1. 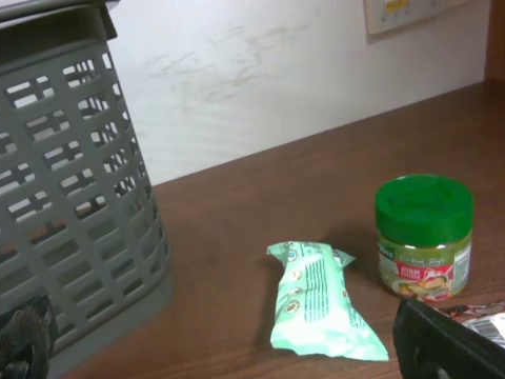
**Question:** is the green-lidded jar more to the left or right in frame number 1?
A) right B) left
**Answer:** A

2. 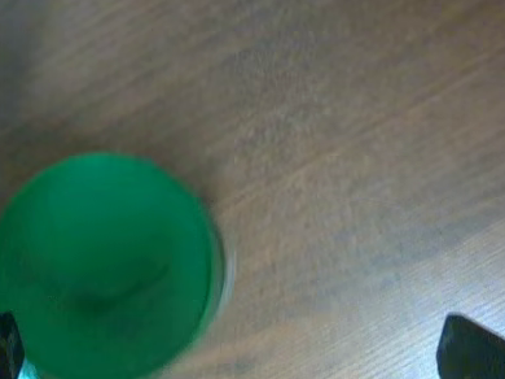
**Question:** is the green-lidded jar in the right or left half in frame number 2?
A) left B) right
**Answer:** A

